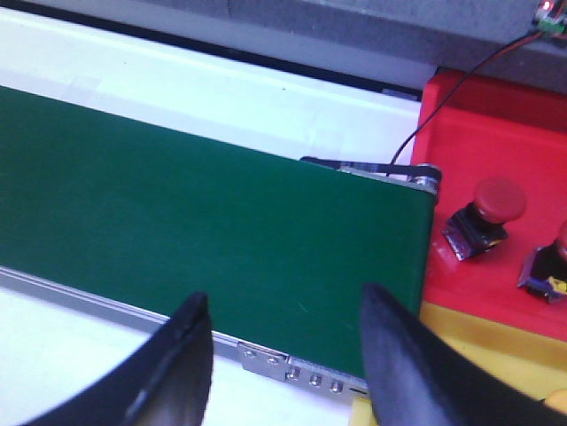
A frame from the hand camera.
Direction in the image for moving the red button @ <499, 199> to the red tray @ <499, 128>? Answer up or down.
up
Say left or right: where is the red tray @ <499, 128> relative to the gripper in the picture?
right
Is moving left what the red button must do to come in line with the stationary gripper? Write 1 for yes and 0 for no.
1
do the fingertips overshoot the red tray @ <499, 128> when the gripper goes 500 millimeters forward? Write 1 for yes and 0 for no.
1
